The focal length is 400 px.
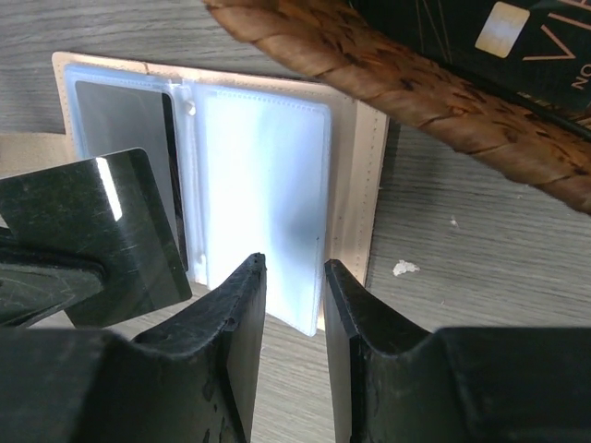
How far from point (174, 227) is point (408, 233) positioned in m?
0.106

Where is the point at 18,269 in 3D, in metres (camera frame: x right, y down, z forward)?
(-0.103, 0.018, 0.148)

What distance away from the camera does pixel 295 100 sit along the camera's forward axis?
13.6cm

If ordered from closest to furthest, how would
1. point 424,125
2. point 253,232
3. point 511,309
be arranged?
point 424,125
point 511,309
point 253,232

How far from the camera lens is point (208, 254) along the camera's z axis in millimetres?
187

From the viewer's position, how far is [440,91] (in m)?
0.065

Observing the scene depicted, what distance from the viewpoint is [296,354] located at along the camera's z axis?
0.200 metres

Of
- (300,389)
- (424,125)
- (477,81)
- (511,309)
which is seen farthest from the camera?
(300,389)

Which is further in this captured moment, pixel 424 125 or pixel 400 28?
pixel 400 28

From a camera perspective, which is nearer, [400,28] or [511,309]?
[400,28]

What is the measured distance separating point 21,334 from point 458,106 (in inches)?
2.43

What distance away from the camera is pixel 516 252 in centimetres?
13.3

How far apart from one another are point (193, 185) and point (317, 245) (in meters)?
0.061

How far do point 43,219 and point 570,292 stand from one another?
0.632ft

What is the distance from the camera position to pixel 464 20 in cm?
10.0

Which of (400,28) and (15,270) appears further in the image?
(15,270)

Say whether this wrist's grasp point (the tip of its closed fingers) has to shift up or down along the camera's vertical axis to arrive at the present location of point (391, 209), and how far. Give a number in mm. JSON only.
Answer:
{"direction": "up", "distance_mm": 22}

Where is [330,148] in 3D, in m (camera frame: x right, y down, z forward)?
(0.012, -0.025, 0.137)

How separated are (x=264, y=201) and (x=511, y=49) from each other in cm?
9.7

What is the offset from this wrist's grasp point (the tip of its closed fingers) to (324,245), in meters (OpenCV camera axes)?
(0.012, -0.008, 0.004)

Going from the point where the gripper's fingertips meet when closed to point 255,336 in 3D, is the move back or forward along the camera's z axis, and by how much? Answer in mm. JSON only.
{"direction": "back", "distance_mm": 30}

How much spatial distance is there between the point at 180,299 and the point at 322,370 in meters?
0.078

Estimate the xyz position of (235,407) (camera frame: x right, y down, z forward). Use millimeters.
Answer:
(-13, 39, 83)

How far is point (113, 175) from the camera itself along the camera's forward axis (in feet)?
0.521

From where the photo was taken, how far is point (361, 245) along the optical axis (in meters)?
0.153

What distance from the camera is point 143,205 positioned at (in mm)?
168

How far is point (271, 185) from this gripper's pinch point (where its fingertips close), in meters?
0.032
